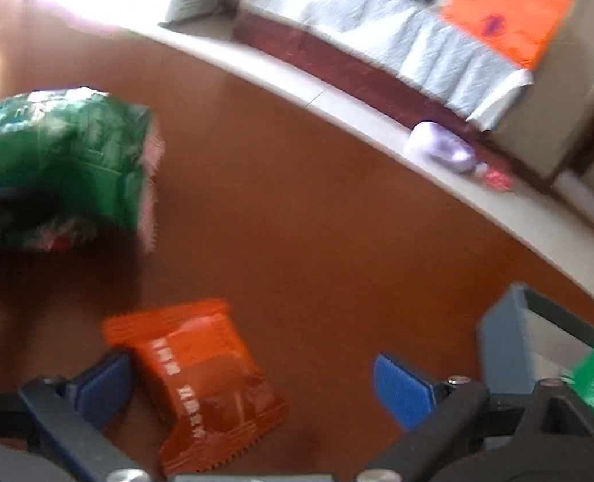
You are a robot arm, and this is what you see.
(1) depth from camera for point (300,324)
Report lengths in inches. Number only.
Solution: 8.0
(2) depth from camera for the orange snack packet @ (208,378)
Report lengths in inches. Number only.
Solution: 5.6
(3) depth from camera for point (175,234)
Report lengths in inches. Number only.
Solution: 8.5
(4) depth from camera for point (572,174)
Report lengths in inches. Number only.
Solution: 111.3
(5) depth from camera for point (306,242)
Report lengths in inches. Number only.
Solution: 9.8
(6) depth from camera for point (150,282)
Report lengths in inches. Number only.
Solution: 7.4
